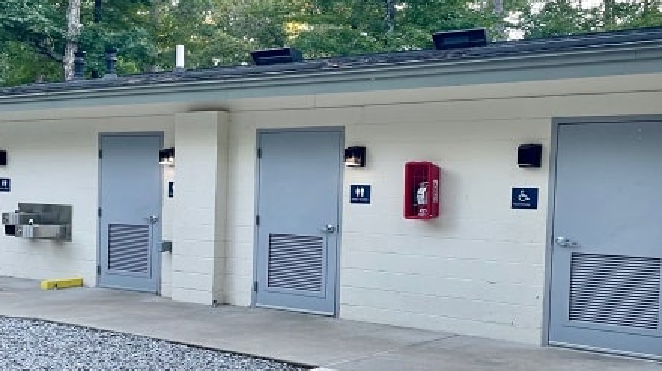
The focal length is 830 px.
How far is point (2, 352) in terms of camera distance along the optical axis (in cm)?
580

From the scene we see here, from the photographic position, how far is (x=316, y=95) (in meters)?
6.77

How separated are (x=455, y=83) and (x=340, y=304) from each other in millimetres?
2522

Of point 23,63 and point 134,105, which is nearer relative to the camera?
point 134,105

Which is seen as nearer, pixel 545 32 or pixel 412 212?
pixel 412 212

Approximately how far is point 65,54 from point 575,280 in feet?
45.3

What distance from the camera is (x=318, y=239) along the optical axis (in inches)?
300

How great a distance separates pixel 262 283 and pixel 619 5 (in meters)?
13.8

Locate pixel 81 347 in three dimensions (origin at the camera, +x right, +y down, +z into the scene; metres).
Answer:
(-1.81, 1.18, 6.01)

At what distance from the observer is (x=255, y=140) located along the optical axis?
806 cm

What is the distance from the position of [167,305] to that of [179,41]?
1388 centimetres

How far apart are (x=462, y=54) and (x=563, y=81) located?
89cm

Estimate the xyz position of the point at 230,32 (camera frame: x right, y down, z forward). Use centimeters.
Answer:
(-245, -376, 2060)

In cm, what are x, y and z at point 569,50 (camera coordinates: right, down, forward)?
(151, -85, 528)

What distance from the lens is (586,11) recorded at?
19.3m

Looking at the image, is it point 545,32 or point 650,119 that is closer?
point 650,119

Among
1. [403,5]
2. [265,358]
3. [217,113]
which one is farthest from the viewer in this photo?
[403,5]

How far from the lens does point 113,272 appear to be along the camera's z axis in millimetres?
9150

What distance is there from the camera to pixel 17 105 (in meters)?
8.73

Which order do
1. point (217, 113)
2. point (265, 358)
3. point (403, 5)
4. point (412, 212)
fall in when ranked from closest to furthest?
point (265, 358), point (412, 212), point (217, 113), point (403, 5)

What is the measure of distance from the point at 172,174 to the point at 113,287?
1.53 m

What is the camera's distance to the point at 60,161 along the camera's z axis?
963cm

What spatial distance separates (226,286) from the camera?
8.24m
